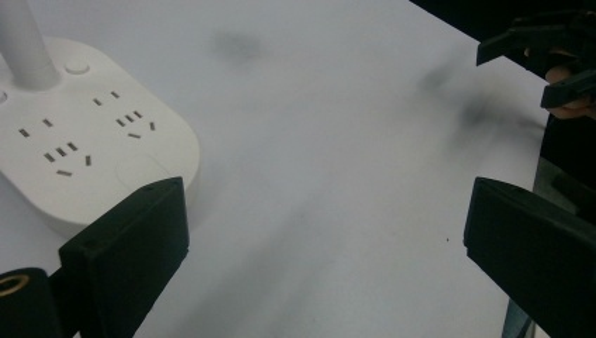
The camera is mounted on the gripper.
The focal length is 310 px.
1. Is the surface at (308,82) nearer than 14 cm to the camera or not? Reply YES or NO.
NO
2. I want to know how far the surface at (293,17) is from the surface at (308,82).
12.8 cm
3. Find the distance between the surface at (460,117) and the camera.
37.4 cm
